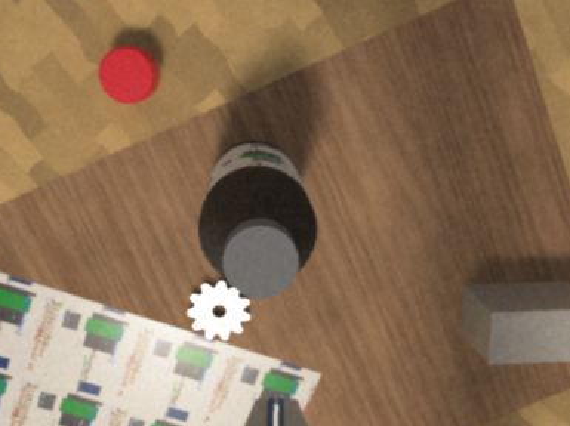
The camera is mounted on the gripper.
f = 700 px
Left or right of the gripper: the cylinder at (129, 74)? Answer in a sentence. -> Relative to the end effector, the cylinder at (129, 74) falls on the left.
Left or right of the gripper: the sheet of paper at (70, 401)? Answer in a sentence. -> Relative to the end effector, the sheet of paper at (70, 401) falls on the left.
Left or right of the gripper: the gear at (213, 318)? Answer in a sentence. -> Relative to the end effector, the gear at (213, 318) falls on the left.
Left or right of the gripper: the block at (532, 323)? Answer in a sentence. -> Relative to the end effector, the block at (532, 323) falls on the right.
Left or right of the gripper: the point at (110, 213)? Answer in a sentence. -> Relative to the end effector, the point at (110, 213) falls on the left.
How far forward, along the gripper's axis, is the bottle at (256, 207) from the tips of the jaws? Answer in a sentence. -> Along where the gripper points, the separation between its tips and the bottle at (256, 207) is 13.8 centimetres.
